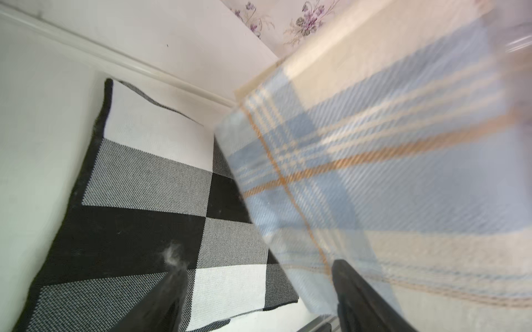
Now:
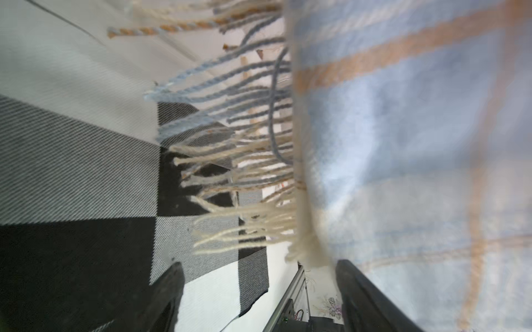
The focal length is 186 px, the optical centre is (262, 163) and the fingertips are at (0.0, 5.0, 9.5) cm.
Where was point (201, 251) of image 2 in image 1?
[235, 247]
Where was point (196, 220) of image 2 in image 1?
[233, 224]
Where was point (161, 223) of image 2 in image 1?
[208, 221]
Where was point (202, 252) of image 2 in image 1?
[236, 248]
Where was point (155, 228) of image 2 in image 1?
[204, 224]
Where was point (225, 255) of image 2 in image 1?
[255, 256]
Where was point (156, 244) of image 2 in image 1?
[204, 234]
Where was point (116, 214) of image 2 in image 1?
[183, 212]
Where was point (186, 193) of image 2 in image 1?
[228, 205]
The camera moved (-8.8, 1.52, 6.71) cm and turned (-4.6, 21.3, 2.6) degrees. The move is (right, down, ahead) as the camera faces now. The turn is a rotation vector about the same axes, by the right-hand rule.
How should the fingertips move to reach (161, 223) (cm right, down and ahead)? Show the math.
Match in image 1: (208, 221)
Lens distortion: small
Corrected for the turn = (208, 221) rotated by (4.6, -21.3, -2.6) degrees = (125, 219)
Parallax in x = 125 - 161 = -36 px
Pixels from centre = 125 - 262 = -137 px
Depth = (focal length · move right - pixels from centre · move ahead) / parallax = (186 · (-8.8) - (-137) · 6.71) / (-36) = (-1636.8 - (-919.27)) / (-36) = -717.53 / (-36) = 19.9 cm
Right of the camera ≈ -10.8 cm
Down from the camera ≈ 6.0 cm
From the fingertips = (right, down, depth) - fingertips = (-10.8, 6.0, 19.9) - (0.0, 5.0, 9.5) = (-10.8, 1.0, 10.4) cm
Is that point where the fingertips would close? no
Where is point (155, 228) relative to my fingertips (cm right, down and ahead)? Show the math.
Match in image 1: (204, 224)
Lens distortion: small
Corrected for the turn = (204, 224) rotated by (4.6, -21.3, -2.6) degrees = (120, 224)
Parallax in x = 120 - 155 = -35 px
Pixels from centre = 120 - 262 = -142 px
Depth = (focal length · move right - pixels from centre · move ahead) / parallax = (186 · (-8.8) - (-142) · 6.71) / (-35) = (-1636.8 - (-952.82)) / (-35) = -683.98 / (-35) = 19.5 cm
Right of the camera ≈ -11.2 cm
Down from the camera ≈ 6.4 cm
From the fingertips = (right, down, depth) - fingertips = (-11.2, 6.4, 19.5) - (0.0, 5.0, 9.5) = (-11.2, 1.4, 10.0) cm
Is that point where the fingertips would close? no
